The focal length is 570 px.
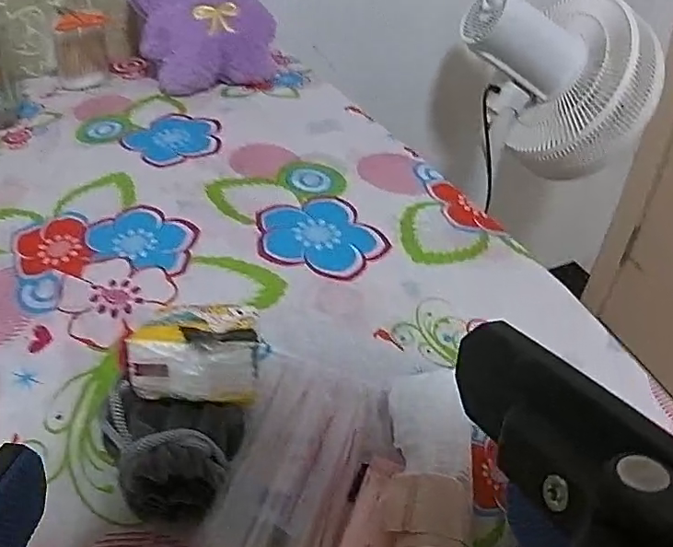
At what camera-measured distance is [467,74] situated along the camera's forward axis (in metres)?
0.859

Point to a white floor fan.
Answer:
(573,77)

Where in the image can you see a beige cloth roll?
[430,533]

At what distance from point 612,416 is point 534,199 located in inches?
45.93

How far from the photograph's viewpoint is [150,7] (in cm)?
49.1

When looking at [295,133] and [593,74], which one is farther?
[593,74]

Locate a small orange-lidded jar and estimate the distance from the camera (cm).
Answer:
(82, 50), 49.4 cm

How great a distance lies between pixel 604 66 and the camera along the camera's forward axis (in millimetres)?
634

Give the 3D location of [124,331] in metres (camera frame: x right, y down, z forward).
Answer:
(-0.108, 0.030, 0.275)

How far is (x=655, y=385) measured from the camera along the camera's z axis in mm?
278

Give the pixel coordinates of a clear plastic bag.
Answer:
(301, 473)

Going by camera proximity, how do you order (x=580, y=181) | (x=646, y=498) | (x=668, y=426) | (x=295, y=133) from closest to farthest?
(x=646, y=498) → (x=668, y=426) → (x=295, y=133) → (x=580, y=181)

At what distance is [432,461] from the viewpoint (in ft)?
0.695

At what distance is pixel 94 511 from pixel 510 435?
7.37 inches

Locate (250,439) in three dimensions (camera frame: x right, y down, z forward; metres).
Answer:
(-0.032, 0.064, 0.209)

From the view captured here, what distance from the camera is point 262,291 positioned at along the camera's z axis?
12.12 inches

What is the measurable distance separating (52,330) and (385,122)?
2.199ft

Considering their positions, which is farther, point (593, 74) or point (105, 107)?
point (593, 74)

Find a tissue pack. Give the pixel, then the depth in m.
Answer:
(192, 354), 0.200 m

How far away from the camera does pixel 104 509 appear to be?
20.0cm

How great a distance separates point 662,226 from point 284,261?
112.2 cm

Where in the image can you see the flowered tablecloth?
(177,197)

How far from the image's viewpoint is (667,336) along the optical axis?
1.176 meters
